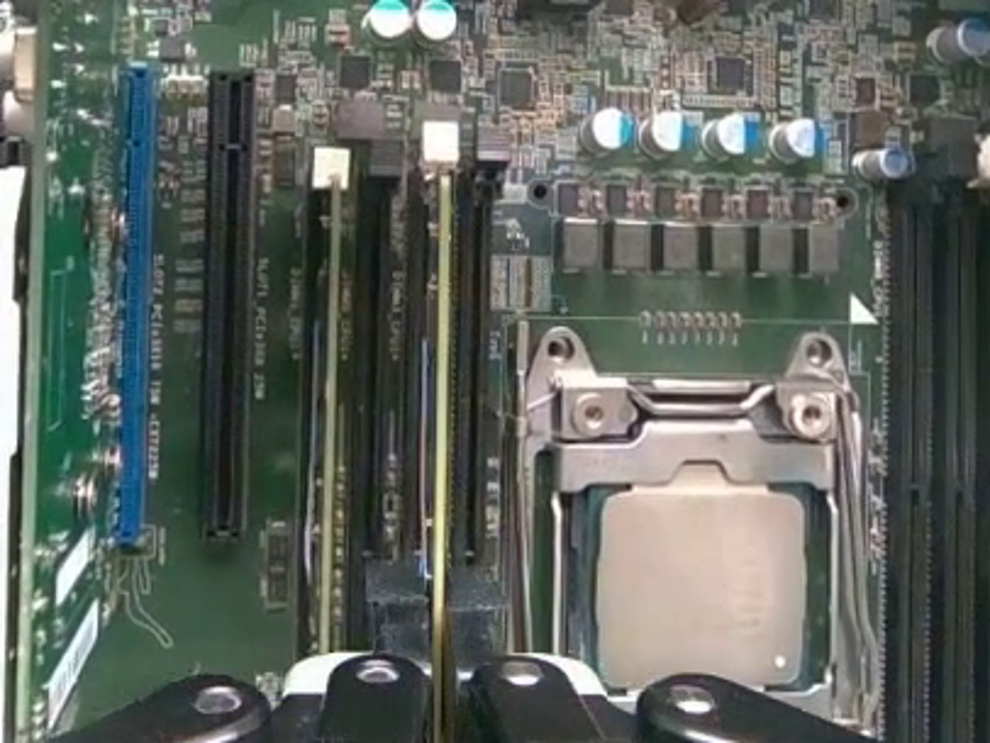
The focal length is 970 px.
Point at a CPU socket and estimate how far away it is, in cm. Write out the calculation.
Position in the image: (703, 554)
Endpoints: (524, 520), (870, 530)
Apparent size = sqrt((870 - 524)^2 + (530 - 520)^2) = 346 px
True size: about 7.5 cm
Depth = focal length * true size / apparent size = 970 * 7.5 / 346 = 21.0 cm
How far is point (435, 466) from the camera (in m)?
0.186
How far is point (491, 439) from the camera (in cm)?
19.7
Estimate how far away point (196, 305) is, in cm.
19.3
